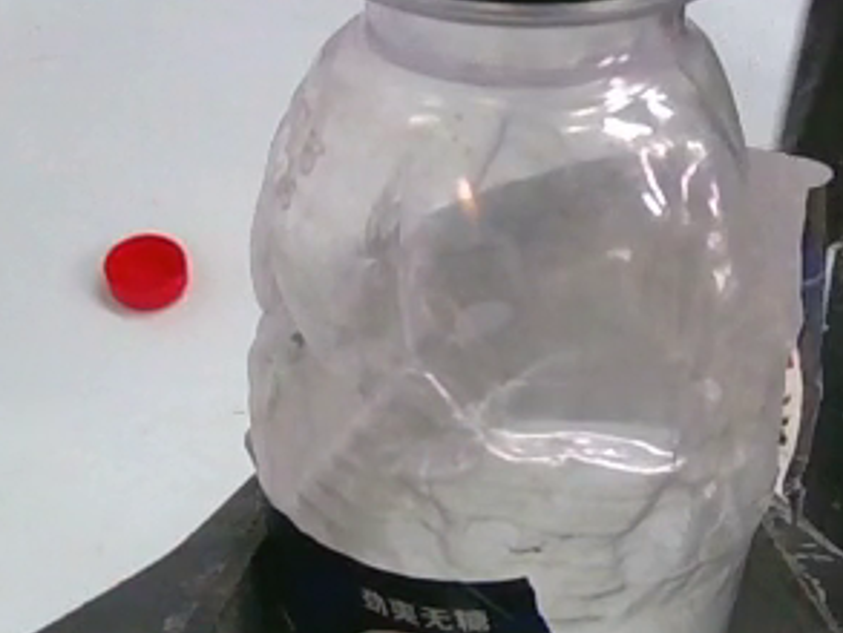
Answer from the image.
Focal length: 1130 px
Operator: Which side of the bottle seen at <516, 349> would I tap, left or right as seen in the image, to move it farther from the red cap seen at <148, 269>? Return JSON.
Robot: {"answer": "left"}
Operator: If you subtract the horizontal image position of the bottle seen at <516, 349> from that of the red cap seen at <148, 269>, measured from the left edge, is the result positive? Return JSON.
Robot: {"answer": "no"}
